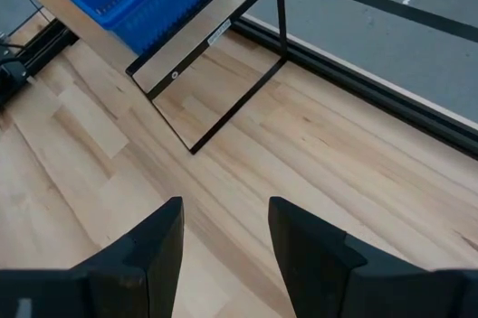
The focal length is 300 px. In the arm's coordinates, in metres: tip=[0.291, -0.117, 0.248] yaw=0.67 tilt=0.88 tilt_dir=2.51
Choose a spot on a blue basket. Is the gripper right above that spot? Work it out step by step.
Blue basket: at (137, 14)
Going straight down, the gripper lands at: (283, 275)
Offset right in the picture ≈ -0.090 m
Offset up in the picture ≈ 0.208 m
Picture right, in the arm's axes = (cos(yaw), sin(yaw)) = (cos(0.67), sin(0.67)) = (0.784, 0.621)
Picture up, in the arm's axes = (-sin(yaw), cos(yaw)) = (-0.621, 0.784)
Move = offset right · picture right + offset up · picture up = -0.090 · (0.784, 0.621) + 0.208 · (-0.621, 0.784) = (-0.200, 0.107) m
Target = tip + move = (0.291, -0.117) + (-0.200, 0.107) = (0.091, -0.010) m
Length of the move = √((-0.200)² + 0.107²) = 0.227 m
Lined up (within 0.02 m)? 0.227 ≥ 0.02, so no
